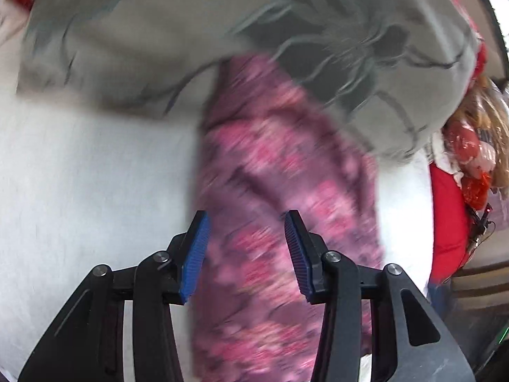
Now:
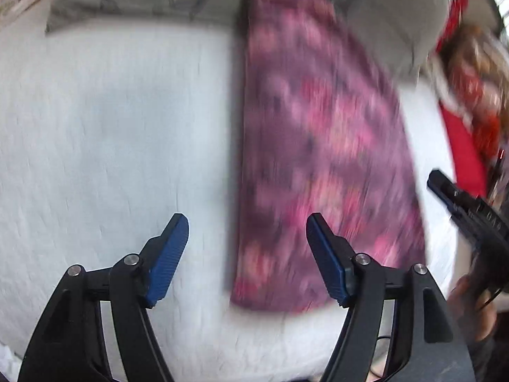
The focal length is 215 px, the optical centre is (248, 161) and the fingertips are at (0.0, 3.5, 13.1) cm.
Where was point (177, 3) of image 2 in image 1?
[150, 94]
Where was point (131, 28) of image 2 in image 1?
[99, 116]
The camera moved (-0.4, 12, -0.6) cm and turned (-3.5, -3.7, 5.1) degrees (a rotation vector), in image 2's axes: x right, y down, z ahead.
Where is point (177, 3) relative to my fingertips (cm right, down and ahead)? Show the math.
Match in image 1: (150, 94)
Lens distortion: too large to triangulate
Depth by eye ≈ 20.0 cm
Right of the camera ≈ -8.8 cm
Down from the camera ≈ -19.4 cm
From the fingertips = (right, down, depth) - fingertips = (-8.8, -19.4, 20.0) - (0.0, 3.5, 13.1) = (-8.8, -22.9, 6.9) cm
Between the fingers? no
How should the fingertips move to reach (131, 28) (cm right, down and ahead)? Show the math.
Match in image 1: (99, 116)
Lens distortion: too large to triangulate
Depth by eye ≈ 18.1 cm
Right of the camera ≈ -13.2 cm
Down from the camera ≈ -15.0 cm
From the fingertips = (right, down, depth) - fingertips = (-13.2, -15.0, 18.1) - (0.0, 3.5, 13.1) = (-13.2, -18.5, 5.0) cm
Between the fingers? no
